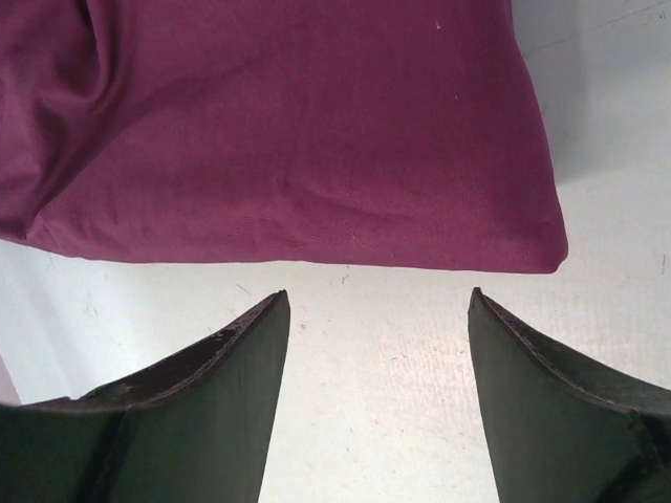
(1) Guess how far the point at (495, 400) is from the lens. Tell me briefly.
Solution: 110 mm or so.
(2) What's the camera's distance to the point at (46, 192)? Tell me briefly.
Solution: 334 mm or so.
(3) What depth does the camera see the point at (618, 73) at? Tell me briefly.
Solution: Roughly 179 mm.
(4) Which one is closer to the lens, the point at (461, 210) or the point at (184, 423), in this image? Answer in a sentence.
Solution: The point at (184, 423) is nearer.
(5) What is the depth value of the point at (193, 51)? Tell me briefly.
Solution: 266 mm from the camera.
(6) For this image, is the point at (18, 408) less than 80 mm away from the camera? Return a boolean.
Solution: True
